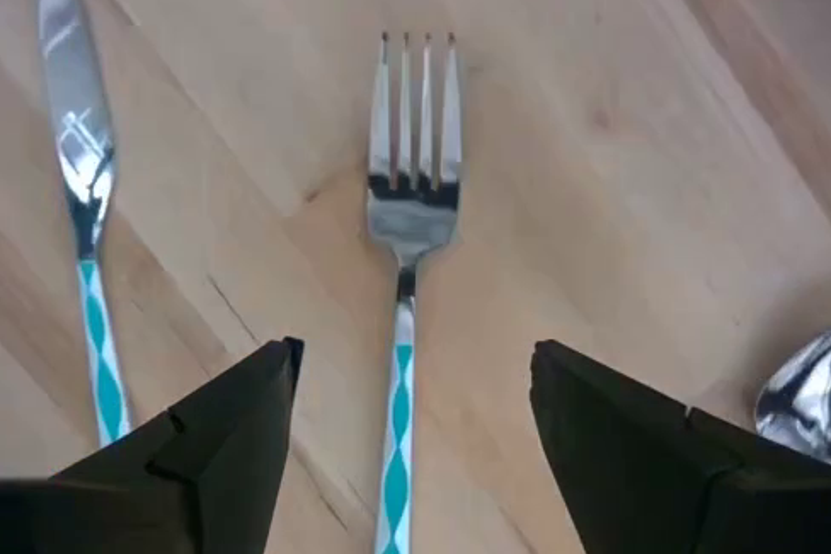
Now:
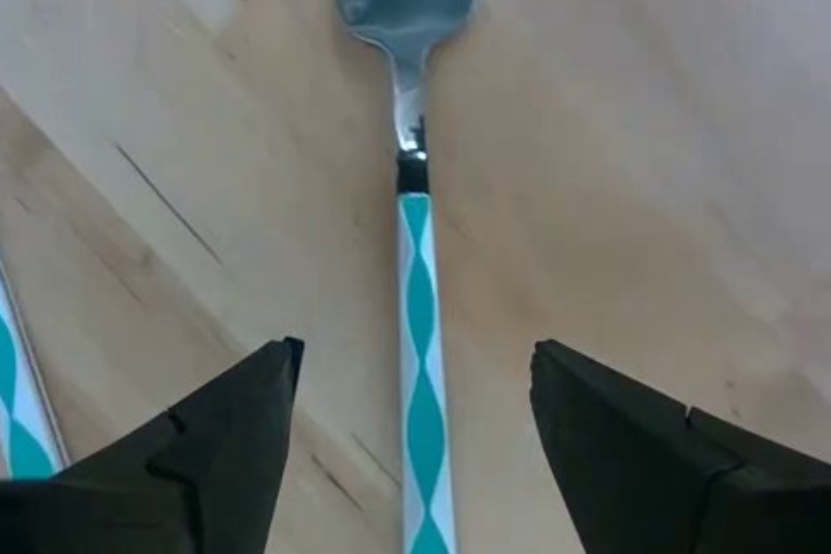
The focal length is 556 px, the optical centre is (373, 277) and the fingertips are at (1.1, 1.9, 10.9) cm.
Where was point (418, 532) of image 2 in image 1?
[385, 552]
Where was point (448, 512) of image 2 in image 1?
[406, 541]
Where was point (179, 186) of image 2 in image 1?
[247, 308]
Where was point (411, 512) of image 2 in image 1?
[382, 539]
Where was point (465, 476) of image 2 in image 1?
[419, 517]
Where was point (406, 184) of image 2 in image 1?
[399, 335]
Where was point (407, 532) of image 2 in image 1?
[378, 552]
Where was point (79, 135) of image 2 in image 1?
[182, 264]
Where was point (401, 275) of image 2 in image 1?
[391, 394]
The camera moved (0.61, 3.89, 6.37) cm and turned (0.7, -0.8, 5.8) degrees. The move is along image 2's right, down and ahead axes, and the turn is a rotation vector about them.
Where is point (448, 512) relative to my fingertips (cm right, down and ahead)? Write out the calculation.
Same point in image 1: (406, 541)
Lens distortion: small
Without the rotation = (406, 541) rotated by (-0.7, 0.8, -5.8) degrees = (441, 545)
Disparity in y = 545 - 512 = 33 px
Pixels from centre = 545 - 277 = 268 px
Depth = (focal length · move down - pixels from centre · move ahead) / disparity = (556 · 3.89 - 268 · 6.37) / 33 = (2162.84 - 1707.16) / 33 = 455.68 / 33 = 13.8 cm
Right of the camera = (x - centre x) · depth / focal length = (448 - 373) · 13.8 / 556 = 1.9 cm
Down from the camera = (y - centre y) · depth / focal length = (512 - 277) · 13.8 / 556 = 5.8 cm
From the fingertips = (right, down, depth) - fingertips = (1.9, 5.8, 13.8) - (1.1, 1.9, 10.9) = (0.8, 3.9, 2.9) cm
Would the fingertips close on that exact spot? no
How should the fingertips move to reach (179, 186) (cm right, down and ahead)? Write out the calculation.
Same point in image 1: (247, 308)
Lens distortion: small
Without the rotation = (247, 308) rotated by (-0.7, 0.8, -5.8) degrees = (259, 327)
Disparity in y = 327 - 186 = 141 px
Pixels from centre = 327 - 277 = 50 px
Depth = (focal length · move down - pixels from centre · move ahead) / disparity = (556 · 3.89 - 50 · 6.37) / 141 = (2162.84 - 318.5) / 141 = 1844.34 / 141 = 13.1 cm
Right of the camera = (x - centre x) · depth / focal length = (179 - 373) · 13.1 / 556 = -4.6 cm
Down from the camera = (y - centre y) · depth / focal length = (186 - 277) · 13.1 / 556 = -2.1 cm
From the fingertips = (right, down, depth) - fingertips = (-4.6, -2.1, 13.1) - (1.1, 1.9, 10.9) = (-5.7, -4.0, 2.2) cm
Would the fingertips close on that exact spot? no
